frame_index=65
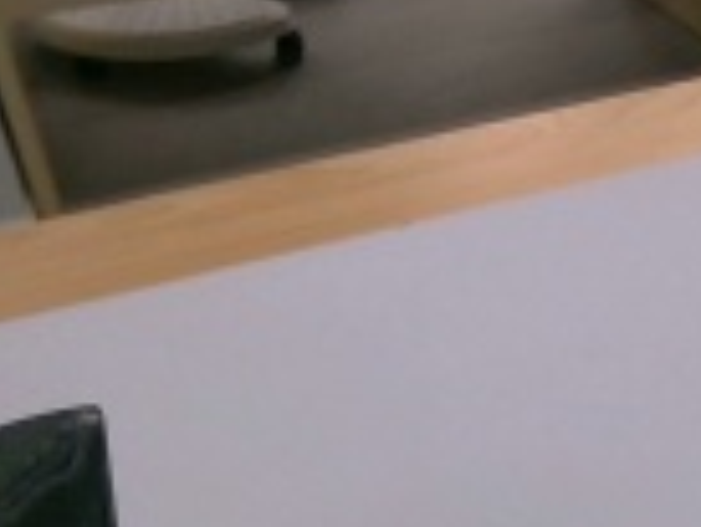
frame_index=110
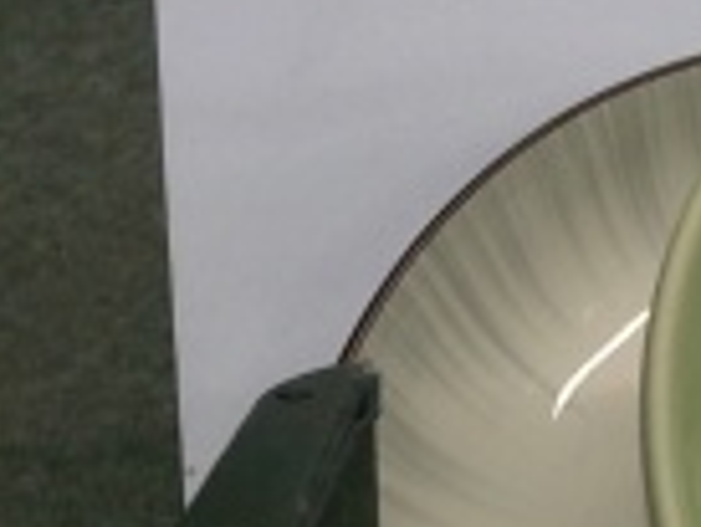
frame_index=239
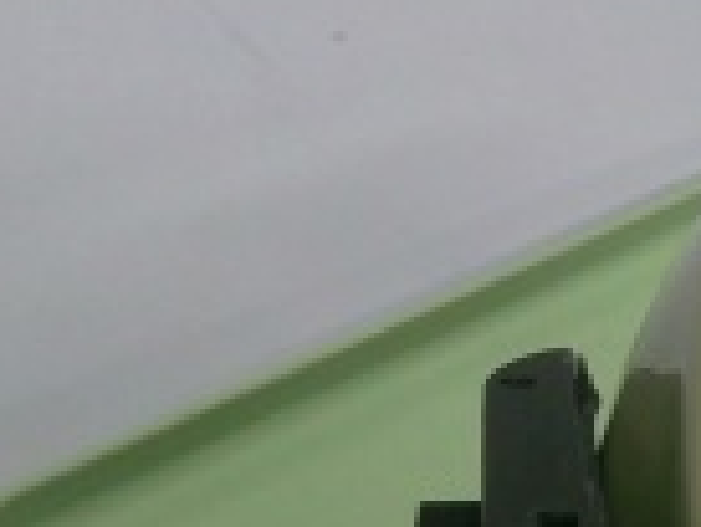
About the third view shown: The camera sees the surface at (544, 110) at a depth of 0.32 m.
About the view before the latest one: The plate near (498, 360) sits 0.16 m from the camera.
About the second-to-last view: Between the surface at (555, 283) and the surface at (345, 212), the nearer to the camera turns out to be the surface at (555, 283).
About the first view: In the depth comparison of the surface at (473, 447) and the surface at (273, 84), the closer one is the surface at (473, 447).
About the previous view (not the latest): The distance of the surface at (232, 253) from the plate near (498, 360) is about 0.05 m.
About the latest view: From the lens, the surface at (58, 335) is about 0.24 m away.
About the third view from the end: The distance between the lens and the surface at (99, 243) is 0.45 m.
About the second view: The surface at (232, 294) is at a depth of 0.18 m.
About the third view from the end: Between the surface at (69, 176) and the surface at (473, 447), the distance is 1.32 m.
